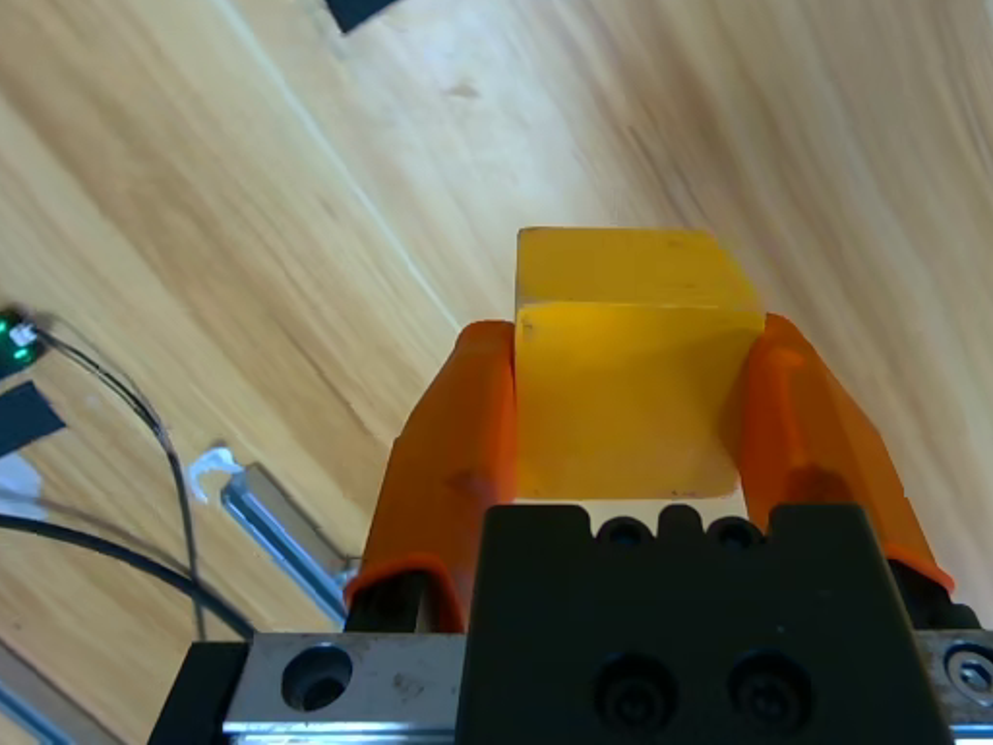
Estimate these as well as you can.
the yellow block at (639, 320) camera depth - 0.124 metres
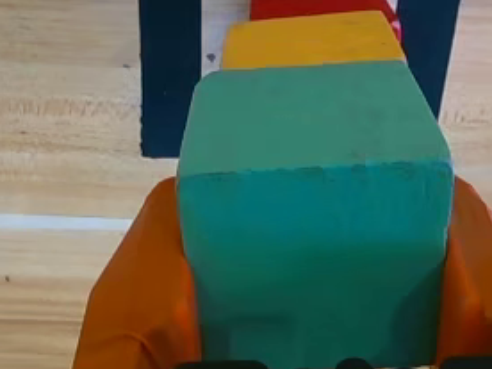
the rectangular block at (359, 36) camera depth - 0.158 metres
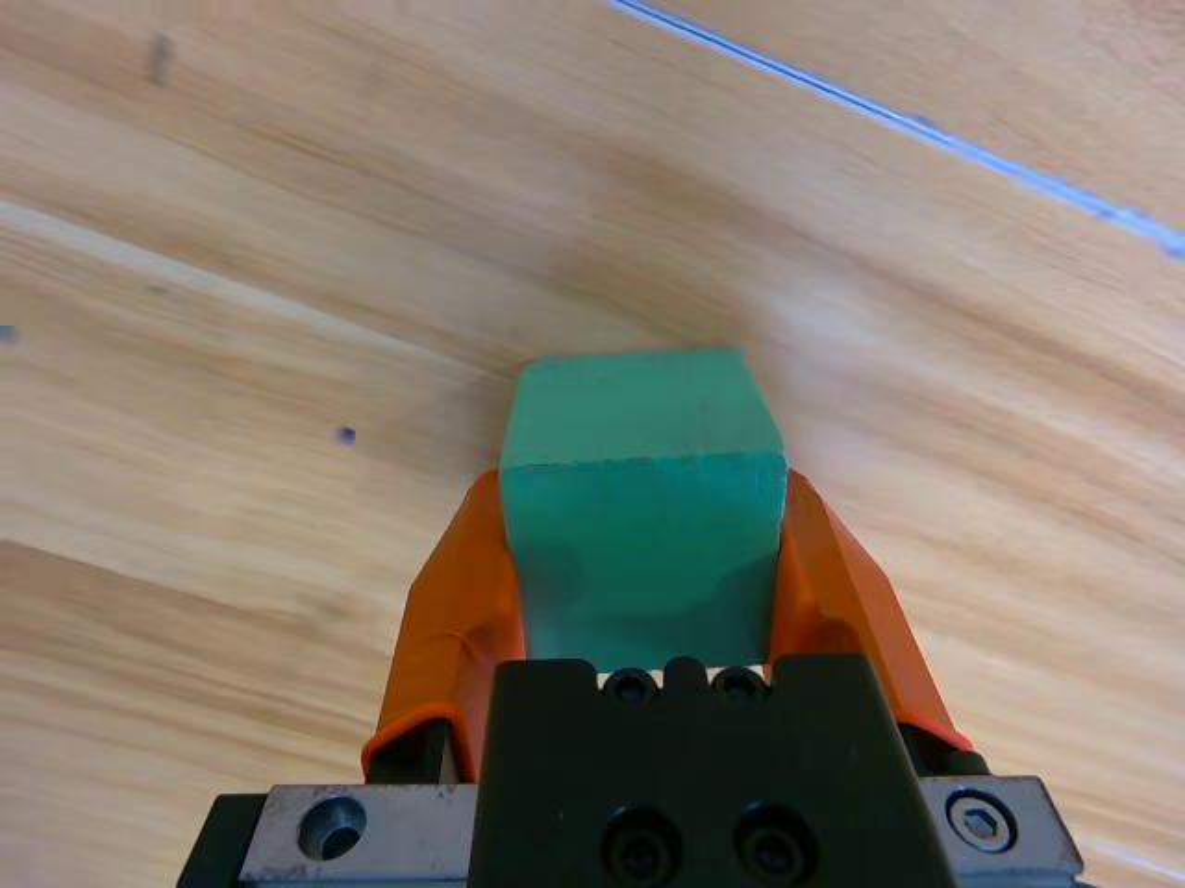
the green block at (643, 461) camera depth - 0.105 metres
